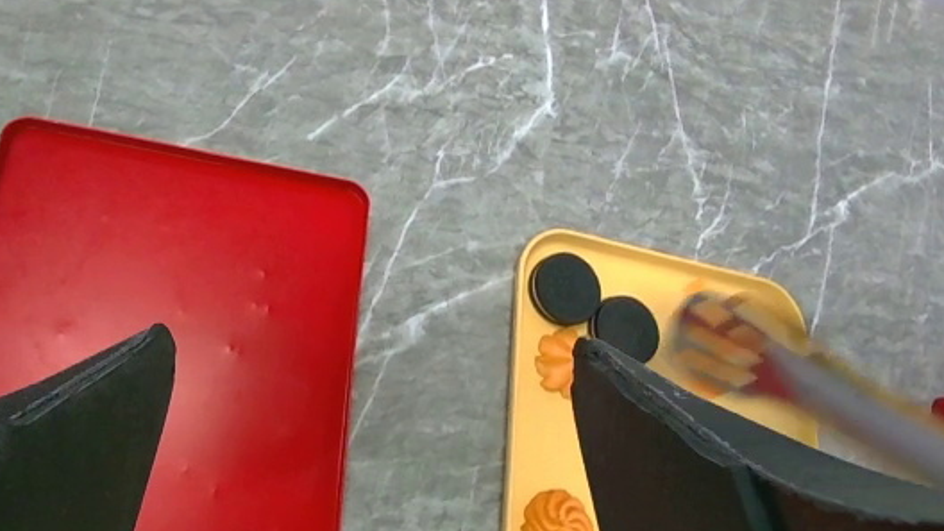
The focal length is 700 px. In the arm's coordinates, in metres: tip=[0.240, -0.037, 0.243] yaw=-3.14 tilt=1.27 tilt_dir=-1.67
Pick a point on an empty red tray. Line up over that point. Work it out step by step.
Empty red tray: pixel (231, 370)
Going straight down, the gripper lands at: (239, 457)
Offset right in the picture: about -0.009 m
Offset up in the picture: about 0.044 m
Picture right, in the arm's axes = (cos(yaw), sin(yaw)) = (cos(-3.14), sin(-3.14)) = (-1.000, -0.002)
Picture up, in the arm's axes = (-sin(yaw), cos(yaw)) = (0.002, -1.000)
Move = offset right * picture right + offset up * picture up = -0.009 * (-1.000, -0.002) + 0.044 * (0.002, -1.000) = (0.009, -0.044) m
Goal = tip + move = (0.240, -0.037) + (0.009, -0.044) = (0.249, -0.081) m
Distance to move = sqrt(0.009^2 + (-0.044)^2) = 0.045 m
Already lined up (within 0.02 m)? 0.045 >= 0.02, so no
